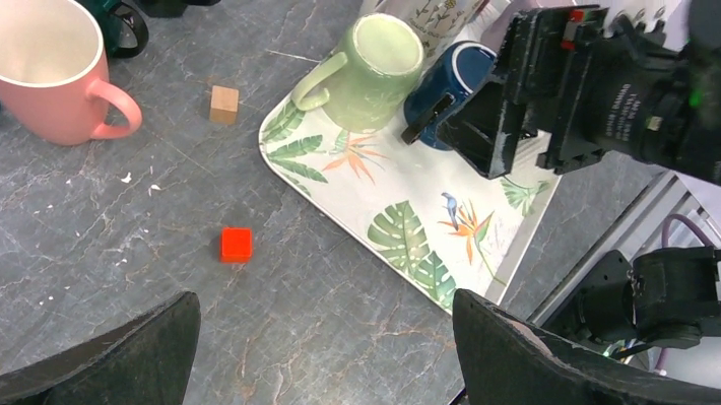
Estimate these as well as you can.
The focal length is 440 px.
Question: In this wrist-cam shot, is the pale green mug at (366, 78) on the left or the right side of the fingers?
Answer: right

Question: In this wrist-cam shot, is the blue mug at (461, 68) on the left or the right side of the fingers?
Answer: right

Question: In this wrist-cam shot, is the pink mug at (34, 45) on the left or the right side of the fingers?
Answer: left

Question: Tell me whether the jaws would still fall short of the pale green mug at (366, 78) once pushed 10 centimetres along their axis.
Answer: yes

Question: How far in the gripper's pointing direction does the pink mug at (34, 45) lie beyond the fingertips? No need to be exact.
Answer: 25 centimetres

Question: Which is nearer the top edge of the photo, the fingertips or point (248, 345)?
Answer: the fingertips

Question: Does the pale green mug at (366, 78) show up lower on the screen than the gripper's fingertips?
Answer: no

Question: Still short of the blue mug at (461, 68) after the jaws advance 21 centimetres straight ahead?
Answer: yes

